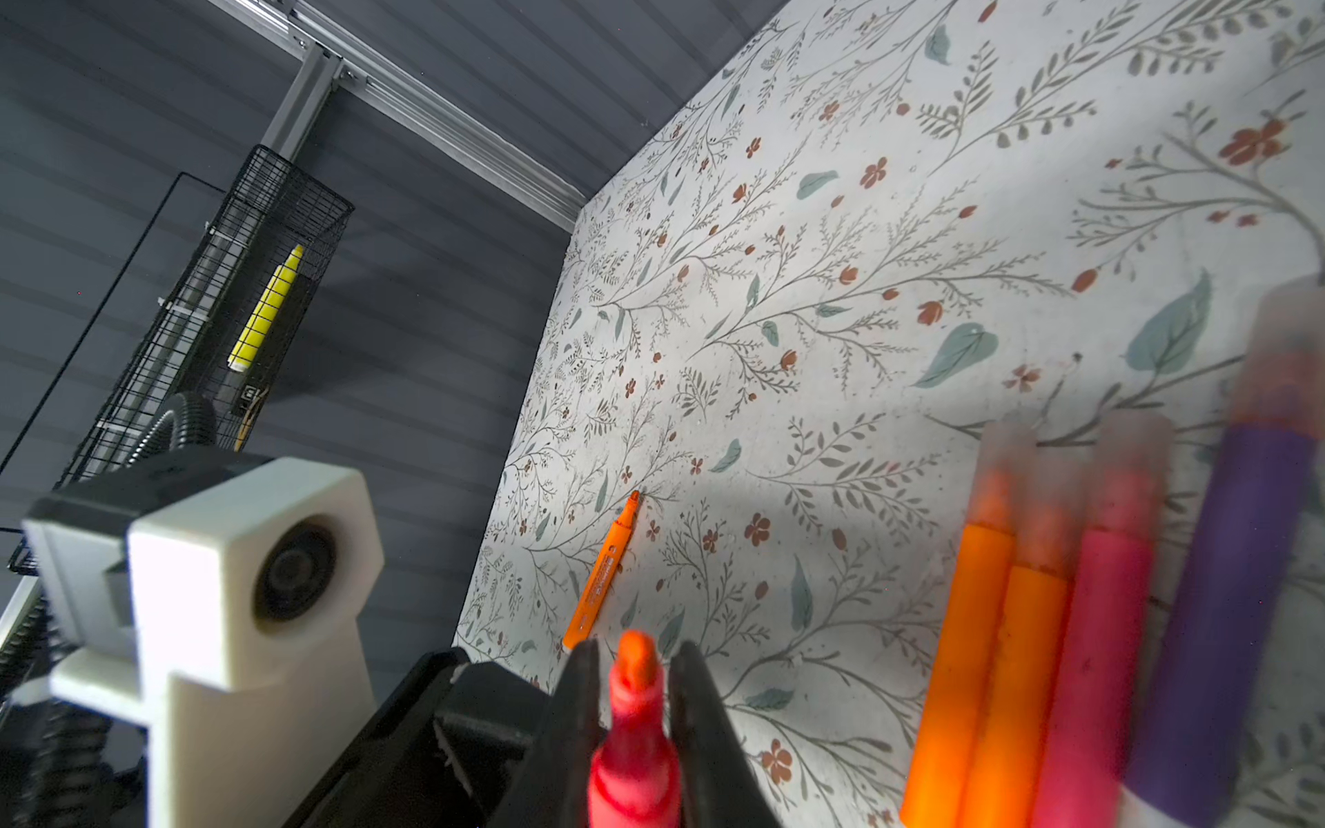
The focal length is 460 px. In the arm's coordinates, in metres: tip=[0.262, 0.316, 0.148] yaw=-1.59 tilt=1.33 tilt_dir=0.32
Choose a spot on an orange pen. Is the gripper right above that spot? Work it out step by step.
Orange pen: pixel (1009, 743)
Going straight down, the gripper lands at: (633, 669)
Gap right in the picture ≈ 0.020 m
Gap up in the picture ≈ -0.008 m
Picture right, in the arm's axes = (cos(yaw), sin(yaw)) = (cos(-1.59), sin(-1.59)) = (-0.019, -1.000)
Picture up, in the arm's axes = (-sin(yaw), cos(yaw)) = (1.000, -0.019)
Move = gap right · picture right + gap up · picture up = 0.020 · (-0.019, -1.000) + (-0.008) · (1.000, -0.019) = (-0.008, -0.020) m
Goal = tip + move = (0.262, 0.316) + (-0.008, -0.020) = (0.254, 0.296) m
Length of the move = √((-0.008)² + (-0.020)²) = 0.022 m
Lined up (within 0.02 m)? 0.022 ≥ 0.02, so no
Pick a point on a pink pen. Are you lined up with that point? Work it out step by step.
Pink pen: pixel (1078, 789)
Going straight down, the gripper lands at: (633, 669)
Gap right in the picture ≈ 0.032 m
Gap up in the picture ≈ -0.017 m
Picture right, in the arm's axes = (cos(yaw), sin(yaw)) = (cos(-1.59), sin(-1.59)) = (-0.019, -1.000)
Picture up, in the arm's axes = (-sin(yaw), cos(yaw)) = (1.000, -0.019)
Move = gap right · picture right + gap up · picture up = 0.032 · (-0.019, -1.000) + (-0.017) · (1.000, -0.019) = (-0.018, -0.032) m
Goal = tip + move = (0.262, 0.316) + (-0.018, -0.032) = (0.244, 0.284) m
Length of the move = √((-0.018)² + (-0.032)²) = 0.037 m
Lined up (within 0.02 m)? 0.037 ≥ 0.02, so no
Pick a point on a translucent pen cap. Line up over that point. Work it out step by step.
Translucent pen cap: pixel (1009, 438)
Going straight down, the gripper lands at: (633, 669)
Gap right in the picture ≈ 0.058 m
Gap up in the picture ≈ 0.074 m
Picture right, in the arm's axes = (cos(yaw), sin(yaw)) = (cos(-1.59), sin(-1.59)) = (-0.019, -1.000)
Picture up, in the arm's axes = (-sin(yaw), cos(yaw)) = (1.000, -0.019)
Move = gap right · picture right + gap up · picture up = 0.058 · (-0.019, -1.000) + 0.074 · (1.000, -0.019) = (0.073, -0.059) m
Goal = tip + move = (0.262, 0.316) + (0.073, -0.059) = (0.335, 0.257) m
Length of the move = √(0.073² + (-0.059)²) = 0.094 m
Lined up already (within 0.02 m)? 0.094 ≥ 0.02, so no
